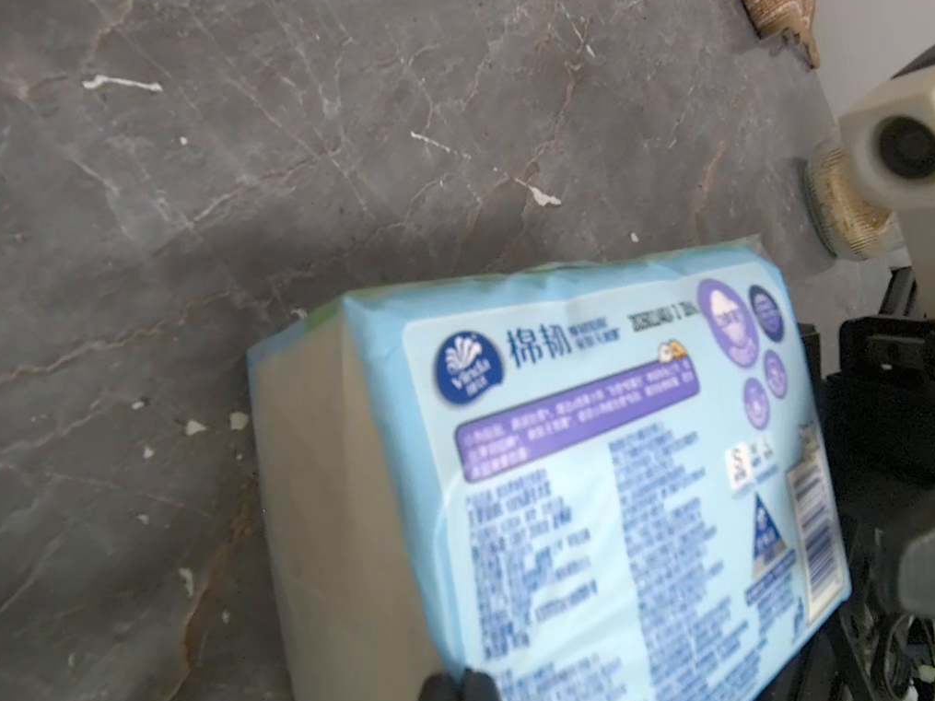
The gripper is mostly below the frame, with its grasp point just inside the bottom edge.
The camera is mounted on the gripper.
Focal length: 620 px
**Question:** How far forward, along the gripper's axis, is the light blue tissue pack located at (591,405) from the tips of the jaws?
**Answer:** Approximately 3.5 centimetres.

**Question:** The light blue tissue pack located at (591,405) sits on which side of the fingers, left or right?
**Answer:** Right.

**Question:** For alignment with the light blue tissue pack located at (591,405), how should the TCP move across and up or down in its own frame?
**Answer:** 2.4 centimetres right, 2.7 centimetres up.

